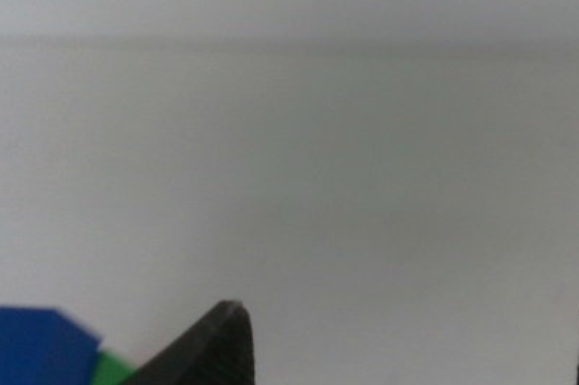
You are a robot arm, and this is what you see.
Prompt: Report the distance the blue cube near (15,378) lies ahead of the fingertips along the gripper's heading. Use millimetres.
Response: 179 millimetres

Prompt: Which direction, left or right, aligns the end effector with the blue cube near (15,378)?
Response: Left

